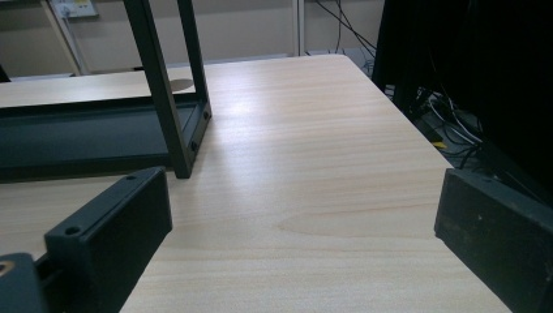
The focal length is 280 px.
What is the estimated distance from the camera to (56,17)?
3.732 ft

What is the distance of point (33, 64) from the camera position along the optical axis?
1227 millimetres

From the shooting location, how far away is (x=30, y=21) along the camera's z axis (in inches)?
44.85

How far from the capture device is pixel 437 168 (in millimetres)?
247

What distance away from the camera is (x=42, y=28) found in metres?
1.16
